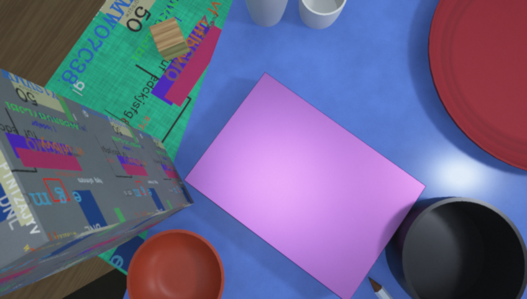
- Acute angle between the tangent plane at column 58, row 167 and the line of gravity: 0°
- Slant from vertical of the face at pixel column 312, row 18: 2°
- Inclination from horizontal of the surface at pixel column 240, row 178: 0°
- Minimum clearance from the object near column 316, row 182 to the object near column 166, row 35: 3in
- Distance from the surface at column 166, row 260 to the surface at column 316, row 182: 7in
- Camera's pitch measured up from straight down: 6°
